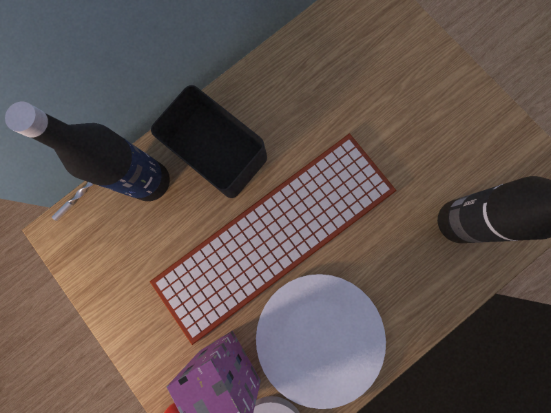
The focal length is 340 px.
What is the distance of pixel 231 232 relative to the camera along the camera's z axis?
590 mm

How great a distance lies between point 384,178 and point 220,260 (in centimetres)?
31.6

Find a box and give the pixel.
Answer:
(217, 380)

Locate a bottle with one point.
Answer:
[93,153]

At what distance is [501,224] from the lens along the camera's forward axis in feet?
1.382

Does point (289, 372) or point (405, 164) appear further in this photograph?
point (405, 164)

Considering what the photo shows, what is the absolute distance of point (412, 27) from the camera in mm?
642

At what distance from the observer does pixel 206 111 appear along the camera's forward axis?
0.635 metres

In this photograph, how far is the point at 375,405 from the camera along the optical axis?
1.199 meters

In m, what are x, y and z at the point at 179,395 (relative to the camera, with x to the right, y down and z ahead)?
(-0.118, 0.233, 0.424)

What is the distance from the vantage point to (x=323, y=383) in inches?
22.04

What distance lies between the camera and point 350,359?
566 mm

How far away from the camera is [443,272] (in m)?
0.582

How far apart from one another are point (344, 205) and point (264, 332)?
251 mm

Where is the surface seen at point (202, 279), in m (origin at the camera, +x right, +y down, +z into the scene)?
(-0.123, 0.123, 0.582)

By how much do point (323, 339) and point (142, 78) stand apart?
572 mm

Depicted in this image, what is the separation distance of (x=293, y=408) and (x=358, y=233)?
0.995ft

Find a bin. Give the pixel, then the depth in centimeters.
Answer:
[211,141], 62.7 centimeters

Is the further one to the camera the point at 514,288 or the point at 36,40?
the point at 514,288
